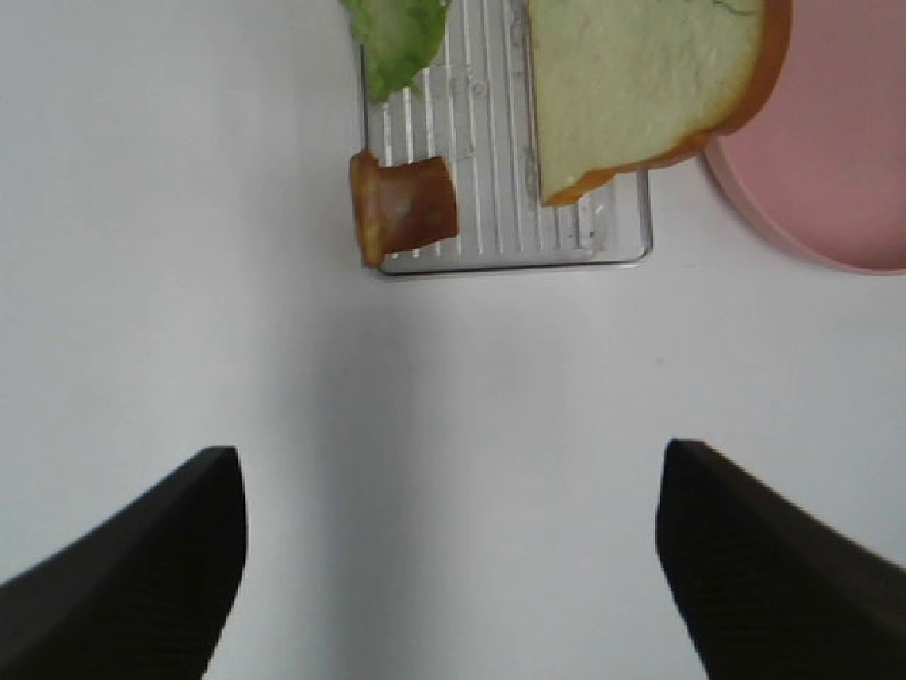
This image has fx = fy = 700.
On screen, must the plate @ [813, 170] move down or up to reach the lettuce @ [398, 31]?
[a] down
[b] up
[b]
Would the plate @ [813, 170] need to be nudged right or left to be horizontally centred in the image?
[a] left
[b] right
[a]
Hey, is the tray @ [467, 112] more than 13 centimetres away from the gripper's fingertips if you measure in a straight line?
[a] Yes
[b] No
[a]
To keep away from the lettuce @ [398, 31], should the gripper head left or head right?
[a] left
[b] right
[b]
